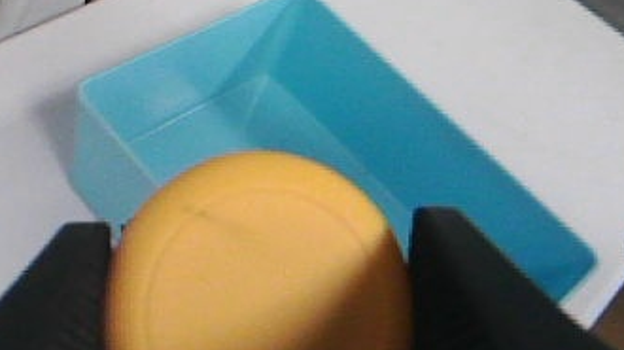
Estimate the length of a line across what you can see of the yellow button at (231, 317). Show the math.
Actual size ≈ 3.5 cm
Endpoints: (106, 317), (409, 317)
Size in the image = 409 - 106 = 303 px
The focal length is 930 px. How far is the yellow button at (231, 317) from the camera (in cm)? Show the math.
Distance from the camera = focal length × actual size / size in the image = 930 × 3.5 / 303 = 10.7 cm
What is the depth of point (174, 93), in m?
0.738
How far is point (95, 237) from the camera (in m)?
0.109
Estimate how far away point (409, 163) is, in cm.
75.7
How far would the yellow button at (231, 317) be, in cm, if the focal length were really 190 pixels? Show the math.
Distance from the camera = focal length × actual size / size in the image = 190 × 3.5 / 303 = 2.2 cm
